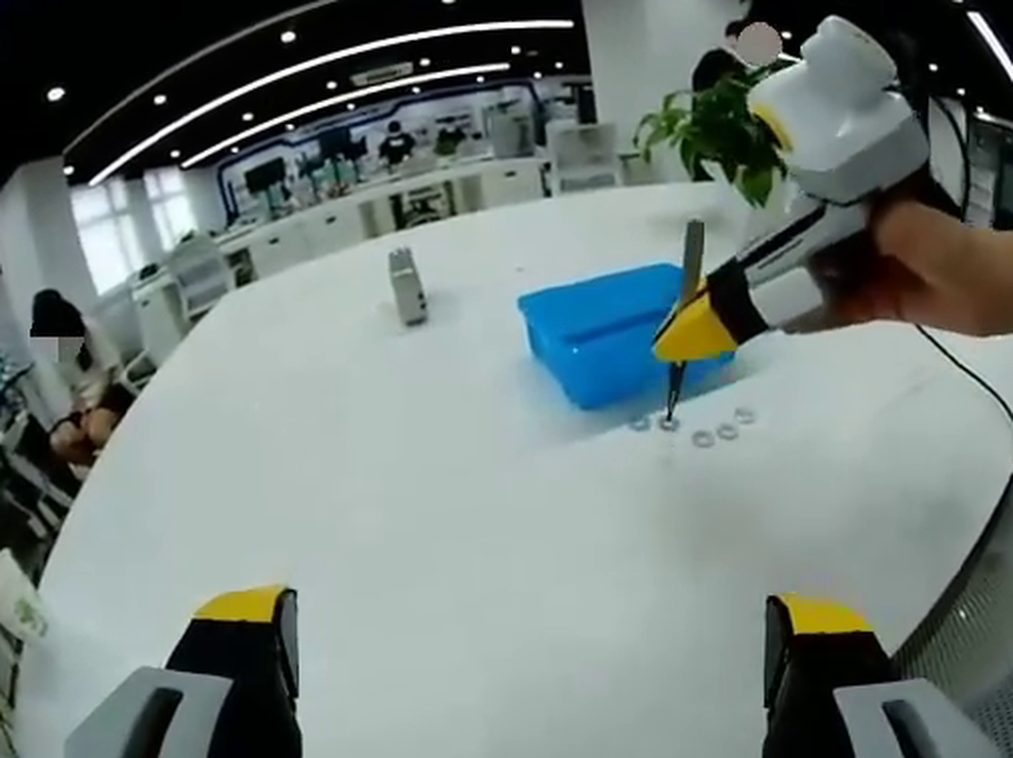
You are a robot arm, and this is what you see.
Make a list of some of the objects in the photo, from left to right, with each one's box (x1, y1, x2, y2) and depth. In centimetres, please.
white chair: [166, 235, 237, 325], 201.0 cm
small gray box: [389, 247, 427, 327], 45.3 cm
blue plastic bin: [518, 265, 732, 409], 39.4 cm
white chair: [546, 120, 624, 197], 259.7 cm
green potted plant: [636, 66, 786, 209], 56.5 cm

